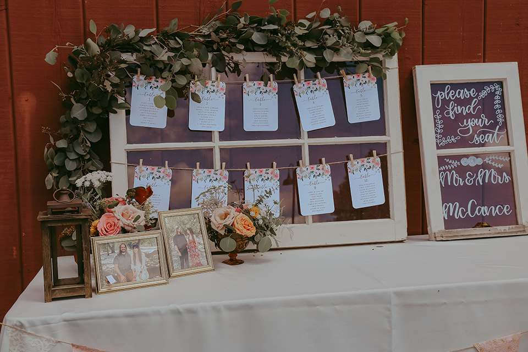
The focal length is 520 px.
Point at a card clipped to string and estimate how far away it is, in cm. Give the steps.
Location: (314, 104)
Opposite edges: (307, 81), (320, 127)
Size in the image = sqrt((320 - 307)^2 + (127 - 81)^2) = 48 px
Real size: about 17.4 cm
Depth = focal length * real size / size in the image = 520 * 17.4 / 48 = 188.5 cm
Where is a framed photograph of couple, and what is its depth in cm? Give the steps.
Location: (129, 261)
Opposite edges: (94, 265), (164, 256)
Size in the image = sqrt((164 - 94)^2 + (265 - 256)^2) = 71 px
Real size: about 20.2 cm
Depth = focal length * real size / size in the image = 520 * 20.2 / 71 = 147.9 cm
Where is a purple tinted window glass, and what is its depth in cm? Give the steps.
Location: (177, 175)
Opposite edges: (128, 161), (211, 168)
Size in the image = sqrt((211 - 128)^2 + (168 - 161)^2) = 83 px
Real size: about 28.8 cm
Depth = focal length * real size / size in the image = 520 * 28.8 / 83 = 180.4 cm
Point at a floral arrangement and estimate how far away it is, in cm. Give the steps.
Location: (239, 220)
Opposite edges: (198, 204), (276, 230)
Size in the image = sqrt((276 - 198)^2 + (230 - 204)^2) = 82 px
Real size: about 26.4 cm
Depth = focal length * real size / size in the image = 520 * 26.4 / 82 = 167.4 cm
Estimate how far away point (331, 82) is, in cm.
186.4
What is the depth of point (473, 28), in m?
2.004
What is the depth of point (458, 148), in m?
1.924
